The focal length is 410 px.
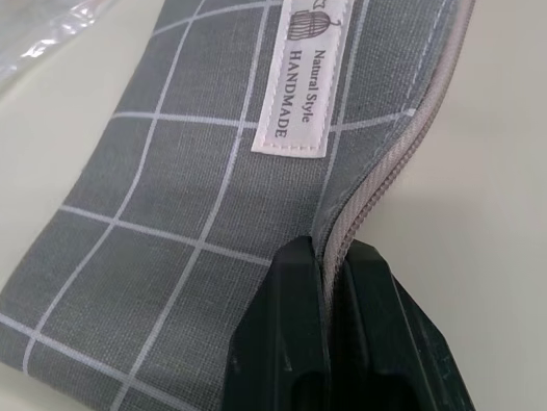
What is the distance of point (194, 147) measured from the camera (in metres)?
0.127

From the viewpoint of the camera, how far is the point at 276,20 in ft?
0.417

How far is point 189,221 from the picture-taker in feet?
0.379

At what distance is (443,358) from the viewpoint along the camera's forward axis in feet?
0.201

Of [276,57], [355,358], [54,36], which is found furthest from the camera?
[54,36]

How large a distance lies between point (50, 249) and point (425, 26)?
128mm

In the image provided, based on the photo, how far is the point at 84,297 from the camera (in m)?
0.116

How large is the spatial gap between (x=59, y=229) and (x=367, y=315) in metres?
0.114

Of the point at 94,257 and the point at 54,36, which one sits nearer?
the point at 94,257

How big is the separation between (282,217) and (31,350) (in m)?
0.079

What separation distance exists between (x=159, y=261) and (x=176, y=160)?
0.033 metres

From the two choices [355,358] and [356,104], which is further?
[356,104]

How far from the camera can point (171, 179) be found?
126mm

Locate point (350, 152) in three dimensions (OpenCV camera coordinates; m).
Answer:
(0.019, -0.013, 0.098)

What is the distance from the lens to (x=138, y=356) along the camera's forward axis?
0.324 ft

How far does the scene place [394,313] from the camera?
0.063 m

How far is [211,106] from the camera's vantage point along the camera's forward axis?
0.130 meters

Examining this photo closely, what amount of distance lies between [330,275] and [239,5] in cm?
10.7

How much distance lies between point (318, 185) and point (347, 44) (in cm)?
4.0

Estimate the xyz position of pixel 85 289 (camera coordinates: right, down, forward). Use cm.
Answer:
(-5.3, 2.4, 11.7)

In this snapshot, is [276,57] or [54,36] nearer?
[276,57]

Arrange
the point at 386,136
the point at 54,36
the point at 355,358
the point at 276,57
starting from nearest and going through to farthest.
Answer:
the point at 355,358, the point at 386,136, the point at 276,57, the point at 54,36

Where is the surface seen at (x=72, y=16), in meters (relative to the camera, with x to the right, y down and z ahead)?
(-0.123, -0.116, 0.255)
